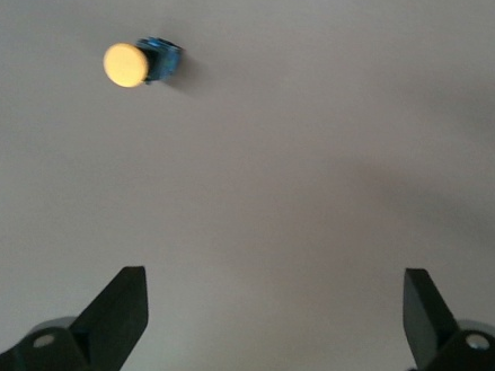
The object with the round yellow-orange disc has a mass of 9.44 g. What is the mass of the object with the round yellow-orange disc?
Its mass is 9.44 g.
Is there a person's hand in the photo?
No, there isn't.
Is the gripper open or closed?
It is open.
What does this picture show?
A small object with a round yellow-orange disc on a dark blue body sits on a plain grey surface, with two black gripper fingers at the bottom edge.
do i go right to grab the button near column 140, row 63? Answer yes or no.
no
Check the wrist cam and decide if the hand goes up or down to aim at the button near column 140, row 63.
up
